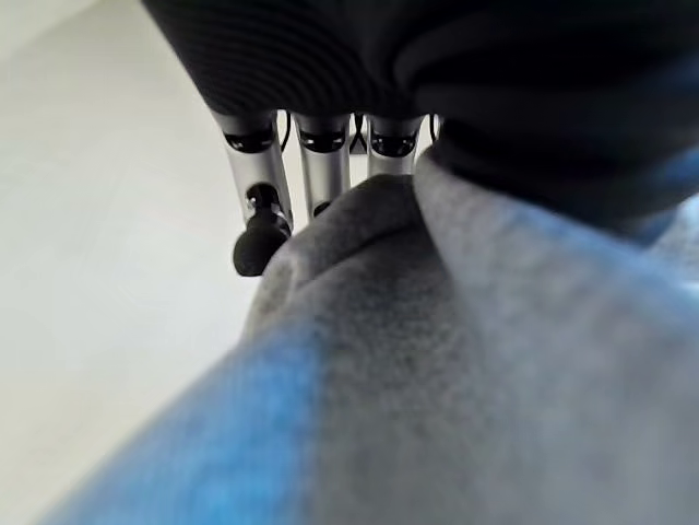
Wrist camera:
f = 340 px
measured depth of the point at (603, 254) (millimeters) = 59
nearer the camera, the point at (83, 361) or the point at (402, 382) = point at (402, 382)
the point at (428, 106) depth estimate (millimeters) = 64
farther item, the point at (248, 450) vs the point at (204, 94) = point at (204, 94)
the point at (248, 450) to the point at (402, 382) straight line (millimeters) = 33
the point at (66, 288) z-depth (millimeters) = 460
